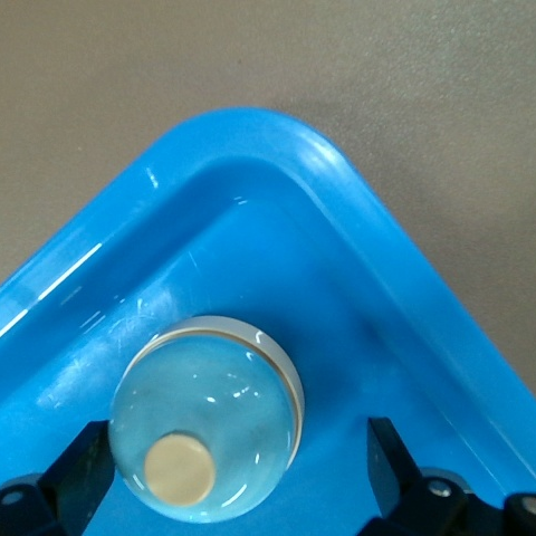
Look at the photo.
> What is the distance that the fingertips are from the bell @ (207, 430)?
48 millimetres.
